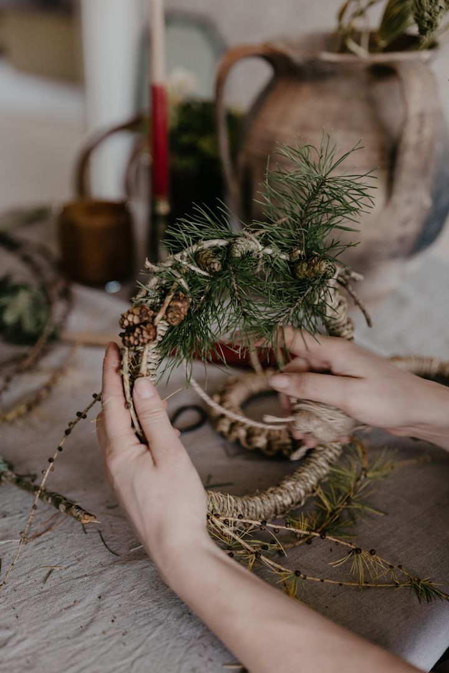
<question>how wide would u say the rope wreath @ (229, 414) is
Report lengths in centimeters. Leave out the unit.</question>
<answer>21.8</answer>
<question>how wide would u say the green foliage sprig @ (262, 255) is
Report lengths in centimeters. Leave out the unit.</question>
<answer>13.3</answer>
<question>Length of the green foliage sprig @ (262, 255) (longest side)? Report lengths in centimeters. Leave out the unit.</question>
<answer>22.1</answer>
<question>Kindly provide the distance between the rope wreath @ (229, 414) and the green foliage sprig @ (262, 255). Report lengths in centimeters. Leave out the unit.</question>
<answer>13.1</answer>
